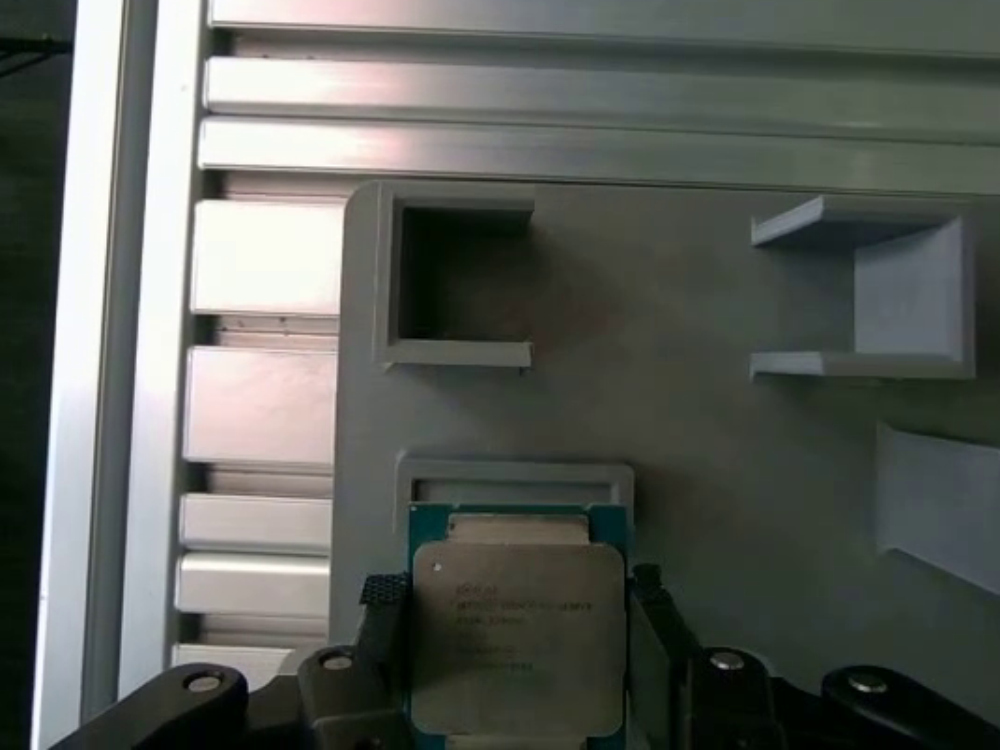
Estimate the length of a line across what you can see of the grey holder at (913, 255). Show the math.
Actual size ≈ 3.8 cm
Edges: (863, 199), (863, 376)
Apparent size = 376 - 199 = 177 px
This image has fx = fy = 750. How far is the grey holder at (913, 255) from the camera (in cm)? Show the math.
Depth = focal length · actual size / apparent size = 750 · 3.8 / 177 = 16.1 cm
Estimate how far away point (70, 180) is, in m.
0.20
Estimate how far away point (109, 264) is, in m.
0.20
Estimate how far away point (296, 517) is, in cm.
19.9
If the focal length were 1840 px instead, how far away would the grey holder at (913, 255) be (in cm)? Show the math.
Depth = focal length · actual size / apparent size = 1840 · 3.8 / 177 = 39.5 cm
